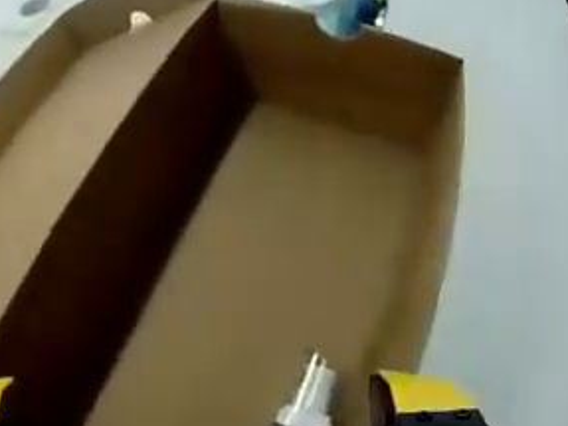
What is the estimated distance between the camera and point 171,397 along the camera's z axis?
0.678 ft

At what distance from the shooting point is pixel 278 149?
282mm

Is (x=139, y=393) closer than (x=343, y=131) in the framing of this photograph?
Yes

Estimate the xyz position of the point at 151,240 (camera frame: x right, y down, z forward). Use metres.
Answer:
(-0.076, 0.016, 0.235)

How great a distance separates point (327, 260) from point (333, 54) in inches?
4.78

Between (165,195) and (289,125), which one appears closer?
(165,195)

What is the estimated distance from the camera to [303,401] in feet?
0.628

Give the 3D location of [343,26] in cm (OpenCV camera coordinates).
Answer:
(4.7, -12.9, 27.5)

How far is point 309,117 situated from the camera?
0.293 meters

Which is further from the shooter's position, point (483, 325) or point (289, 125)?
point (289, 125)

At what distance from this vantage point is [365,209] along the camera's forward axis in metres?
0.265

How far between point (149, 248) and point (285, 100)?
139mm

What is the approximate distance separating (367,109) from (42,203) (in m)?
0.204

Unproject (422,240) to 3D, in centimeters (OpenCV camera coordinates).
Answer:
(7.5, 1.5, 21.6)

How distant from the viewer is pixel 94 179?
16.9cm

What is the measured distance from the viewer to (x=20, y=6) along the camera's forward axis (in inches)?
14.17

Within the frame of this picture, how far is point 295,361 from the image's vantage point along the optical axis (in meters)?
0.221

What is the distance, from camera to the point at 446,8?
37.6cm

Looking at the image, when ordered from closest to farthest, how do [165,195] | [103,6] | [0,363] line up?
1. [0,363]
2. [165,195]
3. [103,6]

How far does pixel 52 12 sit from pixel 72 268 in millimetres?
330

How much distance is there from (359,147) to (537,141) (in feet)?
0.550

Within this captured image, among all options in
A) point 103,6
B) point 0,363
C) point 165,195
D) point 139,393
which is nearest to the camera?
point 0,363

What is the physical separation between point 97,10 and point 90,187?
7.13 inches
